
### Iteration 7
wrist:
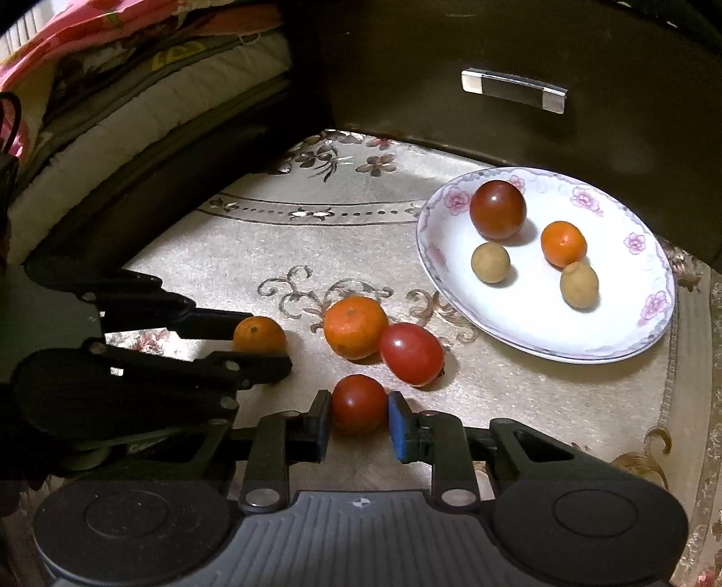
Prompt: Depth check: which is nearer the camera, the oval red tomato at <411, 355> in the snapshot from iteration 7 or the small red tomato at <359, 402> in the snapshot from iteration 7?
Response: The small red tomato


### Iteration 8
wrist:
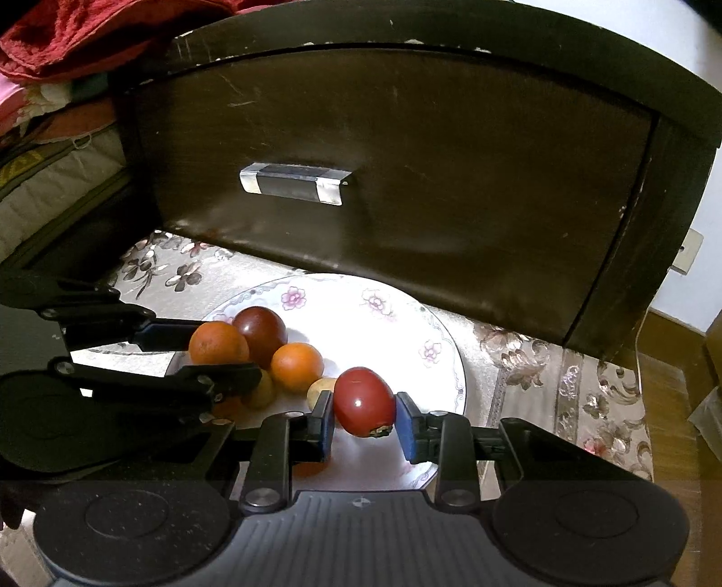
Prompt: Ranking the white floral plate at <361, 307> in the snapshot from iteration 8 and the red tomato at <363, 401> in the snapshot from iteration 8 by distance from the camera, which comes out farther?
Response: The white floral plate


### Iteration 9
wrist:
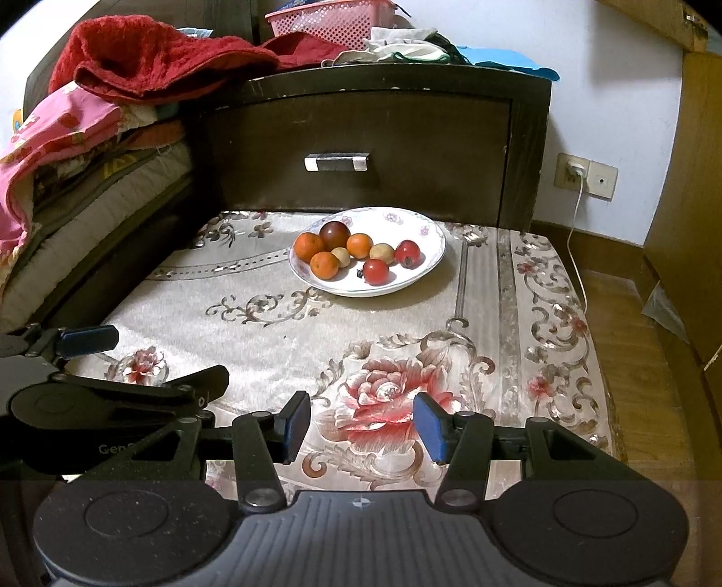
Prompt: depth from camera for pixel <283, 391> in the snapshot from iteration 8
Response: About 0.201 m

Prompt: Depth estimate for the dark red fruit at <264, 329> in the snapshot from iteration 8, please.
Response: About 0.197 m

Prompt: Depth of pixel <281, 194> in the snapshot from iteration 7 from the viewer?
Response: About 0.304 m

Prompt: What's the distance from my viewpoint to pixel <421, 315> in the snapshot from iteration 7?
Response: About 0.201 m

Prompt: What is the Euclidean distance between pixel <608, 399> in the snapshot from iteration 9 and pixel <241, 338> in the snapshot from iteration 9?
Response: About 0.357 m

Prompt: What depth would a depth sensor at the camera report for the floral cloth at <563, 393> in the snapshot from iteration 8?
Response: About 0.201 m

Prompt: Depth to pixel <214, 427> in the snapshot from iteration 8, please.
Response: About 0.085 m

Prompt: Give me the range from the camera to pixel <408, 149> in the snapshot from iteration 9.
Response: About 0.388 m

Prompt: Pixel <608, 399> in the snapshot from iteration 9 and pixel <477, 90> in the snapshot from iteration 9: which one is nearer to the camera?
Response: Pixel <608, 399> in the snapshot from iteration 9

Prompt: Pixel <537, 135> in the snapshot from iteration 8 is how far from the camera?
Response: About 0.145 m

